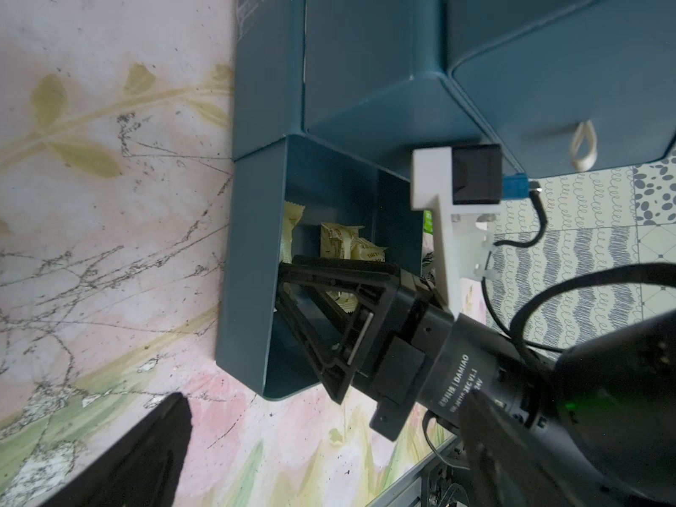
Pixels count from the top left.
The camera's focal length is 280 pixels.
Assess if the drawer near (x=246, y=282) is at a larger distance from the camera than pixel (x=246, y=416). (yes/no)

No.

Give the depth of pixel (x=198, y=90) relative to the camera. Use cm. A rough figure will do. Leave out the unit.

19

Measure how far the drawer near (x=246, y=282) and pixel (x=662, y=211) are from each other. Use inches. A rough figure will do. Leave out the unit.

32

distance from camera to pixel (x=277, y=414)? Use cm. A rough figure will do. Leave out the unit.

23

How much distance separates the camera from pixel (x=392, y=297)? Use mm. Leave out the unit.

146

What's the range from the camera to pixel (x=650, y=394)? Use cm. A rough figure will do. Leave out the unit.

11

